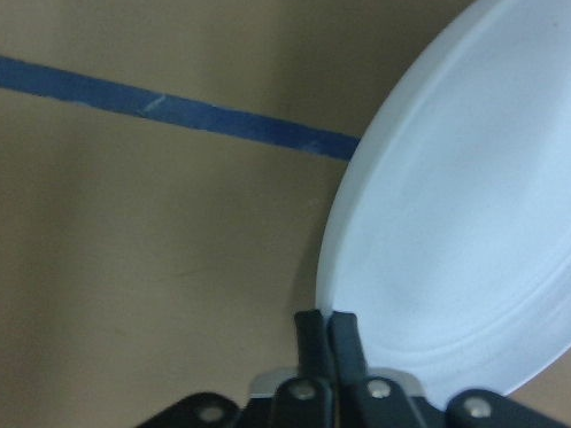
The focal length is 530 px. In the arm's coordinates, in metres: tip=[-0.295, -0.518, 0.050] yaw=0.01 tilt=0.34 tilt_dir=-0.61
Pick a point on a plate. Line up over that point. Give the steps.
Plate: at (485, 233)
Where the gripper would land: (274, 255)
Gap right in the picture ≈ 0.085 m
Gap up in the picture ≈ 0.004 m
Picture right, in the arm's axes = (cos(yaw), sin(yaw)) = (cos(0.01), sin(0.01)) = (1.000, 0.010)
Picture up, in the arm's axes = (-sin(yaw), cos(yaw)) = (-0.010, 1.000)
Move = gap right × picture right + gap up × picture up = 0.085 × (1.000, 0.010) + 0.004 × (-0.010, 1.000) = (0.085, 0.005) m
Target = tip + move = (-0.295, -0.518) + (0.085, 0.005) = (-0.210, -0.513) m
Length of the move = √(0.085² + 0.005²) = 0.085 m
Lined up already (within 0.02 m)? 0.085 ≥ 0.02, so no
